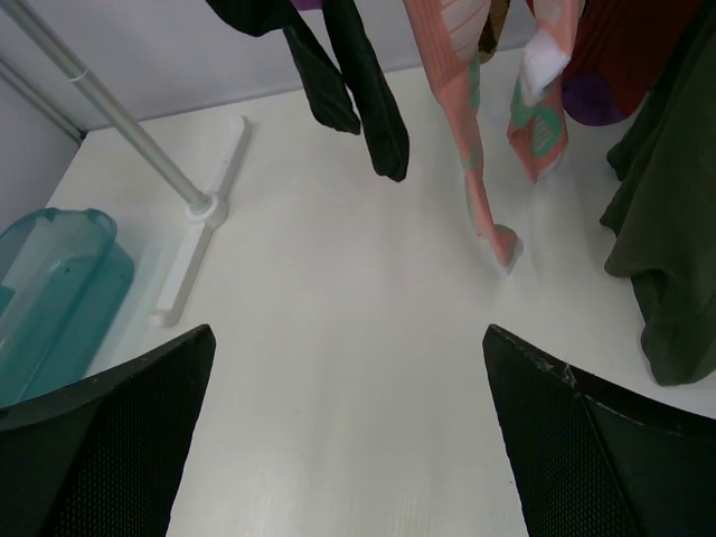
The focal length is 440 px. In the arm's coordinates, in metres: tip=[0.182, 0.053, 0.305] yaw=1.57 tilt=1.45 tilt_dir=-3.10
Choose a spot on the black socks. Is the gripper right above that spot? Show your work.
Black socks: at (360, 79)
Where the gripper would land: (457, 468)
Error right in the image ~ -0.003 m
Error up in the image ~ 0.178 m
Image right, in the arm's axes = (cos(yaw), sin(yaw)) = (cos(1.57), sin(1.57)) = (0.001, 1.000)
Image up, in the arm's axes = (-sin(yaw), cos(yaw)) = (-1.000, 0.001)
Move = error right * image right + error up * image up = -0.003 * (0.001, 1.000) + 0.178 * (-1.000, 0.001) = (-0.178, -0.003) m
New position = tip + move = (0.182, 0.053) + (-0.178, -0.003) = (0.004, 0.050) m
Length of the move = sqrt((-0.178)**2 + (-0.003)**2) = 0.178 m
Lined up (within 0.02 m)? 0.178 >= 0.02, so no
